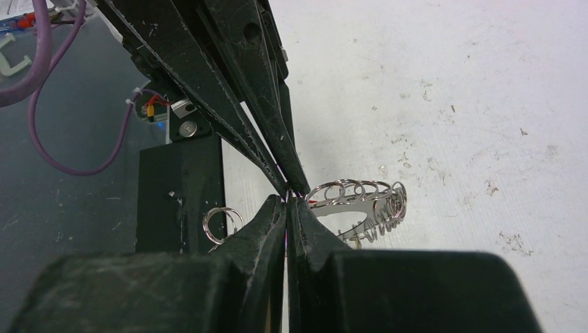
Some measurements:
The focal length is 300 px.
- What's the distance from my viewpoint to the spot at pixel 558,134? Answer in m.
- approx. 0.393 metres
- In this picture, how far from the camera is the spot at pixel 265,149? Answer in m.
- approx. 0.145 metres
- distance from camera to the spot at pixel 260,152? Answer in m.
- approx. 0.144 metres
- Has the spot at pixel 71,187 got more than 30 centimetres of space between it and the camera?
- yes
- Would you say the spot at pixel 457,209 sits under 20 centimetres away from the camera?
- no
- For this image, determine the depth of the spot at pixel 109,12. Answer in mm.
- approx. 129 millimetres
